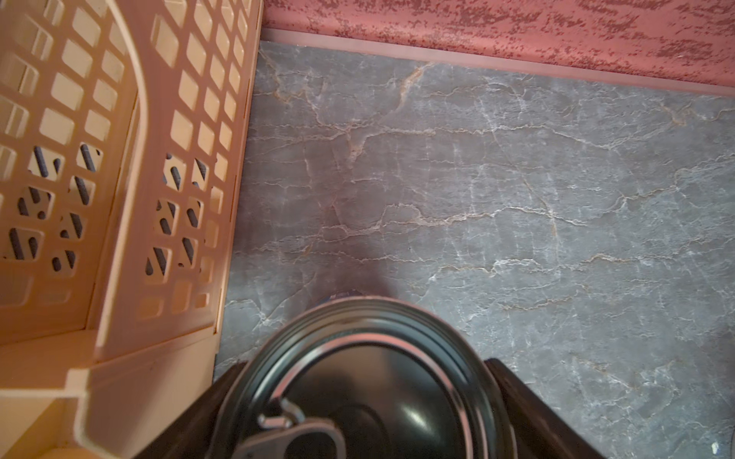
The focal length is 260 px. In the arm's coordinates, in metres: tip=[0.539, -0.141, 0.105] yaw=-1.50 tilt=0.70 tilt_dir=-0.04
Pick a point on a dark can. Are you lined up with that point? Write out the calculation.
Dark can: pixel (362, 397)
Going straight down, the gripper lands at: (365, 373)
Gap right in the picture ≈ -0.003 m
Gap up in the picture ≈ -0.001 m
Picture right, in the arm's axes = (cos(yaw), sin(yaw)) = (cos(-1.50), sin(-1.50)) = (0.071, -0.997)
Picture up, in the arm's axes = (-sin(yaw), cos(yaw)) = (0.997, 0.071)
Move = gap right × picture right + gap up × picture up = -0.003 × (0.071, -0.997) + (-0.001) × (0.997, 0.071) = (-0.001, 0.003) m
Goal = tip + move = (0.539, -0.141) + (-0.001, 0.003) = (0.538, -0.138) m
Length of the move = √((-0.001)² + 0.003²) = 0.003 m
Lined up (within 0.02 m)? 0.003 < 0.02, so yes
